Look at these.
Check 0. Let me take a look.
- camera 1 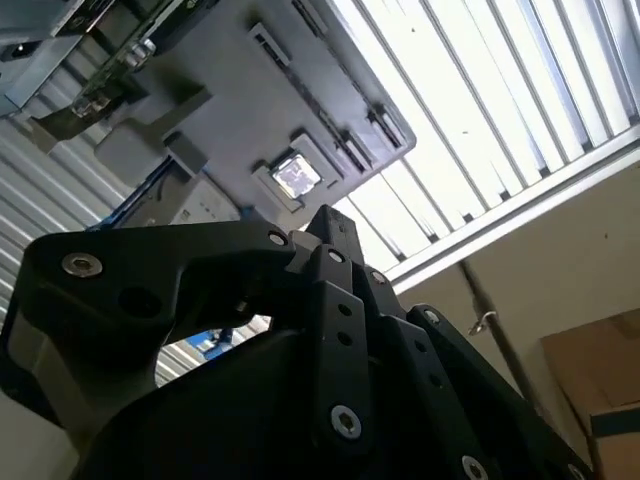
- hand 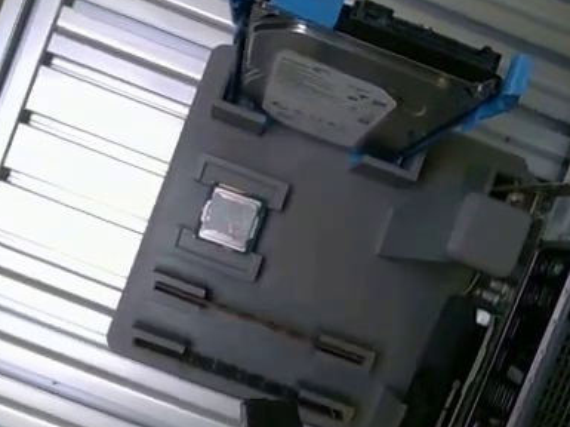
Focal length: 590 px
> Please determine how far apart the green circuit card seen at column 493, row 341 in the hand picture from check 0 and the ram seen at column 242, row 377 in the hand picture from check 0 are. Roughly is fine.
I get 15cm.
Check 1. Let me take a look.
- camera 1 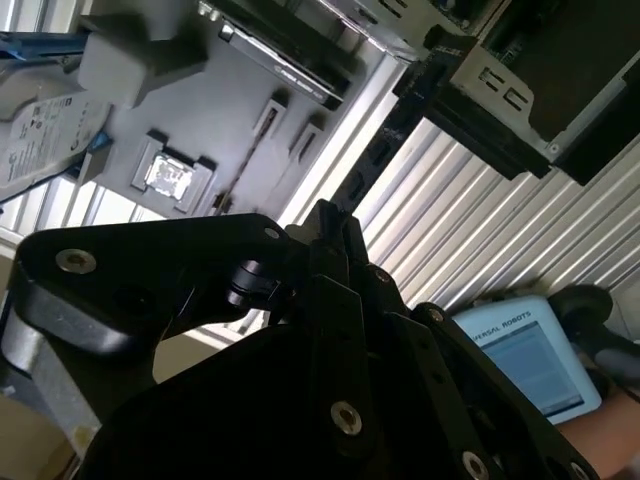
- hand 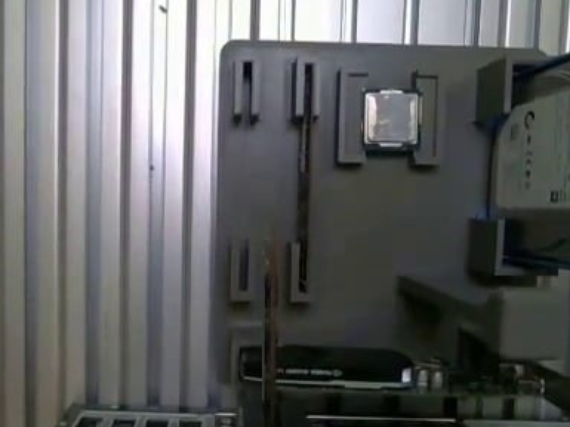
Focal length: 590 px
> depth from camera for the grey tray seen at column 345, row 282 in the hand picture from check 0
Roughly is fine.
Depth: 37cm.
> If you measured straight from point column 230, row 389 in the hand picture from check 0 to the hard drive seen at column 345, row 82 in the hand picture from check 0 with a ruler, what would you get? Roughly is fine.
I'd say 20cm.
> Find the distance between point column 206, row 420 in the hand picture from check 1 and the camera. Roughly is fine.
Roughly 35cm from the viewpoint.
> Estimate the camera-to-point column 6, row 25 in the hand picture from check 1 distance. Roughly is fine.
Depth: 36cm.
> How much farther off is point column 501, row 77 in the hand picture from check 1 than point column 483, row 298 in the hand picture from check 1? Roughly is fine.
Point column 501, row 77 in the hand picture from check 1 is 8cm farther back.
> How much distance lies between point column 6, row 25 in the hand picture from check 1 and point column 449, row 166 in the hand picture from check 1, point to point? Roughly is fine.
Roughly 29cm in a straight line.
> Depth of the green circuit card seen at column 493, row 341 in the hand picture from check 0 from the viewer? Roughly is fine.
Somewhere near 31cm.
